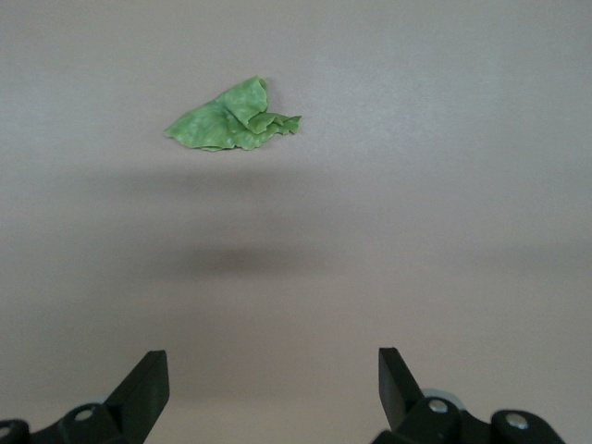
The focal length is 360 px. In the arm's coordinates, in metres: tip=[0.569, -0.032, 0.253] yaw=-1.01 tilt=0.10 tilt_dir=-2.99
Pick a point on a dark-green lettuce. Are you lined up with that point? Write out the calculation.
Dark-green lettuce: pixel (231, 124)
Where the gripper would land: (295, 229)
Gap right in the picture ≈ -0.068 m
Gap up in the picture ≈ 0.118 m
Picture right, in the arm's axes = (cos(yaw), sin(yaw)) = (cos(-1.01), sin(-1.01)) = (0.532, -0.847)
Picture up, in the arm's axes = (-sin(yaw), cos(yaw)) = (0.847, 0.532)
Move = gap right * picture right + gap up * picture up = -0.068 * (0.532, -0.847) + 0.118 * (0.847, 0.532) = (0.064, 0.120) m
New position = tip + move = (0.569, -0.032) + (0.064, 0.120) = (0.633, 0.088) m
Distance to move = sqrt(0.064^2 + 0.120^2) = 0.136 m
Lined up (within 0.02 m)? 0.136 >= 0.02, so no
